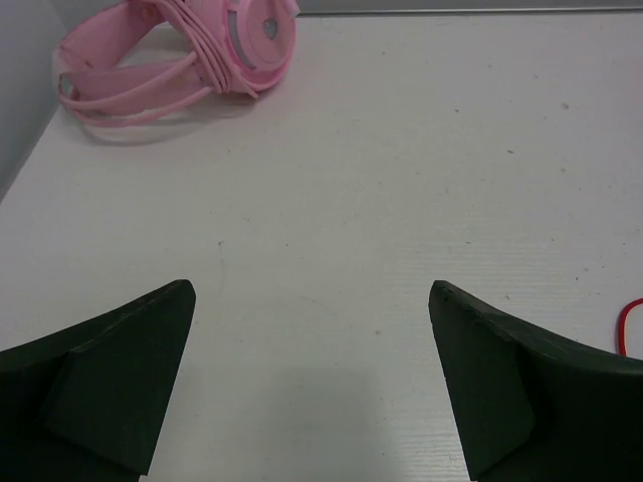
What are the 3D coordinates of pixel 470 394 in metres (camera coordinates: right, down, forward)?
(0.041, 0.041, 0.109)

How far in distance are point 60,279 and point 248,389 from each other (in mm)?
153

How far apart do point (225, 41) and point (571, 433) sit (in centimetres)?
32.2

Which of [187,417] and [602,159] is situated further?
[602,159]

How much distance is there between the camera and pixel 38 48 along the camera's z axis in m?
0.445

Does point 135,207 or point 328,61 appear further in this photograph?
point 328,61

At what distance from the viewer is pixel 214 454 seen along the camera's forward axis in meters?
0.198

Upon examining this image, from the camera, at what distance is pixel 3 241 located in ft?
0.923

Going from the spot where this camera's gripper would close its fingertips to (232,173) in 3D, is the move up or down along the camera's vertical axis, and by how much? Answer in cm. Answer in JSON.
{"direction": "up", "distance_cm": 7.4}

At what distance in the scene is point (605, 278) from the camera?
247 millimetres

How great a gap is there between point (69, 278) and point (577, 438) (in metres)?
0.290

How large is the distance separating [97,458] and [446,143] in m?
0.309

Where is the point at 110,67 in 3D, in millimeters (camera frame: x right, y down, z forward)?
(-200, -167, 362)

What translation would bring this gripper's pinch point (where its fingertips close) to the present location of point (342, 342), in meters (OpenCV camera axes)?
(0.016, 0.040, 0.080)

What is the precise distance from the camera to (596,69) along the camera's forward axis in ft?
1.226

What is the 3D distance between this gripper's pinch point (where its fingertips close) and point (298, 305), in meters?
0.098

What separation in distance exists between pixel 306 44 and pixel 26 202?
0.988 feet

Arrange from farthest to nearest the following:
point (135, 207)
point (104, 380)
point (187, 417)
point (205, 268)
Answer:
point (135, 207), point (205, 268), point (187, 417), point (104, 380)

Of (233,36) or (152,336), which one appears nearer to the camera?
(152,336)

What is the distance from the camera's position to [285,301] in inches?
9.69

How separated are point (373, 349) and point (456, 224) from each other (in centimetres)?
11.0

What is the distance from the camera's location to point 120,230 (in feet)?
0.928

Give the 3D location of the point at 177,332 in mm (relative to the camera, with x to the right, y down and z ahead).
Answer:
(-51, 30, 137)

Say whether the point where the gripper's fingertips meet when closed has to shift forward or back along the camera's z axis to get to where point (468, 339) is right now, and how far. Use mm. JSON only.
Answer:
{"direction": "back", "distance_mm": 40}

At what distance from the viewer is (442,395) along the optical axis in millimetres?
211

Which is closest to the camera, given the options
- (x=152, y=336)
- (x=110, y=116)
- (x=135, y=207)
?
(x=152, y=336)

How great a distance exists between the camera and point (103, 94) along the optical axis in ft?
1.047
